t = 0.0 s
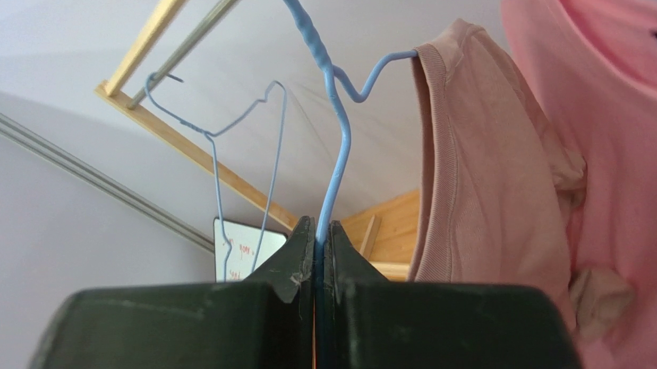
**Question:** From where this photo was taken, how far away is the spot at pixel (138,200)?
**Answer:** The camera is 97.6cm from the spot at pixel (138,200).

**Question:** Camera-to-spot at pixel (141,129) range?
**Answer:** That's 78.0cm.

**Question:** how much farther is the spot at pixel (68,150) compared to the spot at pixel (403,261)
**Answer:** Close to 14.6cm.

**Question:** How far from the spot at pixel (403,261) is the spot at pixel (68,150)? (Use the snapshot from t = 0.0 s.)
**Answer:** The distance is about 87.5cm.

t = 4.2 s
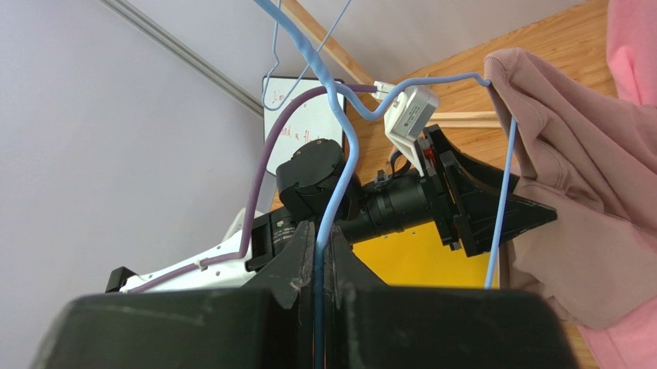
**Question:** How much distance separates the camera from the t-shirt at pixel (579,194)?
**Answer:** About 35.8cm.

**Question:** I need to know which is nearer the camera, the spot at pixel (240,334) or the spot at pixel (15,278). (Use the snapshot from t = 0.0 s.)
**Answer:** The spot at pixel (240,334) is closer to the camera.

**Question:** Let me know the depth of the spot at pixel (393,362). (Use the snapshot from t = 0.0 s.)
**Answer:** I'd say 3.0cm.

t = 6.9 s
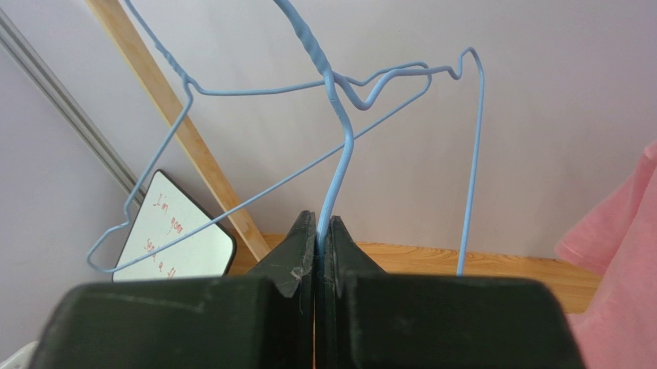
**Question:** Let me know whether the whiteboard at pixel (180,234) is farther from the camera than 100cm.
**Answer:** no

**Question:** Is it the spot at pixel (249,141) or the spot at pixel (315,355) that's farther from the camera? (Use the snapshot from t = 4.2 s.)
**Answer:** The spot at pixel (249,141) is the more distant one.

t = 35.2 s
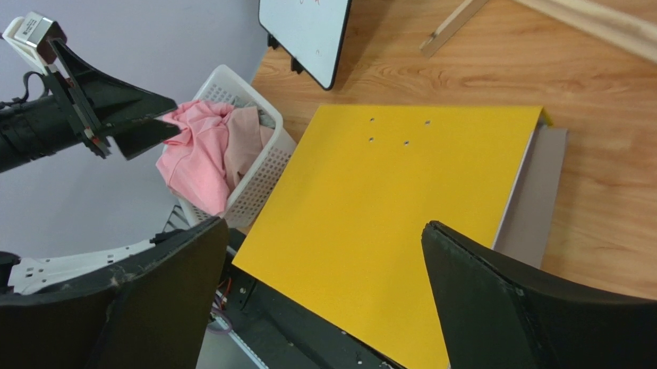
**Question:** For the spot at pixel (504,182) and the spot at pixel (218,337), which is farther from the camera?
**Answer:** My answer is the spot at pixel (218,337).

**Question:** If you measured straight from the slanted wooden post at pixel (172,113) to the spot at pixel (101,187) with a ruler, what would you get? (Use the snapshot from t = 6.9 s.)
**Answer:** Somewhere around 60.0cm.

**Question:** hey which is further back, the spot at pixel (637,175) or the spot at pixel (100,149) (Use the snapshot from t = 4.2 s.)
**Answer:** The spot at pixel (100,149) is farther.

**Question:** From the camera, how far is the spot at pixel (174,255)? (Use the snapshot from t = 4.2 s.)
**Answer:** Approximately 90.5cm.

